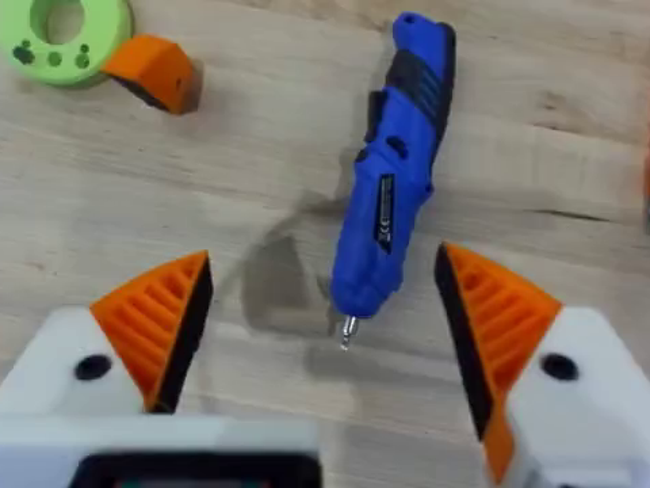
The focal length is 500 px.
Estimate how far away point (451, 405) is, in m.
0.364
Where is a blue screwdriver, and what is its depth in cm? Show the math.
Location: (409, 107)
Edges: (354, 175), (431, 192)
Span in pixels = sqrt((431 - 354)^2 + (192 - 175)^2) = 79 px
Real span ≈ 5.4 cm
Distance = focal length * real span / span in pixels = 500 * 5.4 / 79 = 34.2 cm
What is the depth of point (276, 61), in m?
0.357
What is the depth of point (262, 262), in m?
0.361
